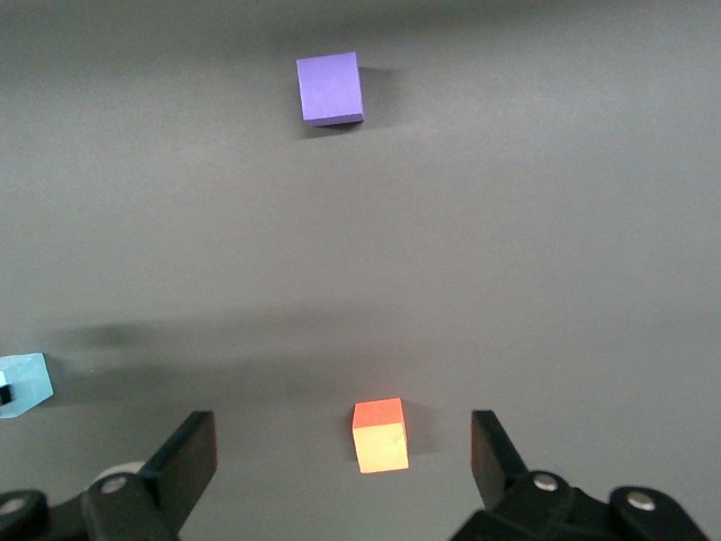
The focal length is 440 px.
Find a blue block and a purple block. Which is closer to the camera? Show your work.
Blue block: pixel (24, 372), depth ≈ 55.3 cm
Purple block: pixel (331, 100), depth ≈ 44.2 cm
Depths: 44.2 < 55.3
Closer to the camera: purple block
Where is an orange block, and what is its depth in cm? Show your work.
Pixel: (379, 425)
Edges: (353, 439), (405, 432)
Apparent size = √((405 − 353)² + (439 − 432)²) = 52 px
Physical size ≈ 6.3 cm
Distance = focal length × physical size / apparent size = 440 × 6.3 / 52 = 53.3 cm
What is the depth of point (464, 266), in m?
0.53
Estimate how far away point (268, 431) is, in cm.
59.0
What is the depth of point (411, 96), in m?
0.49
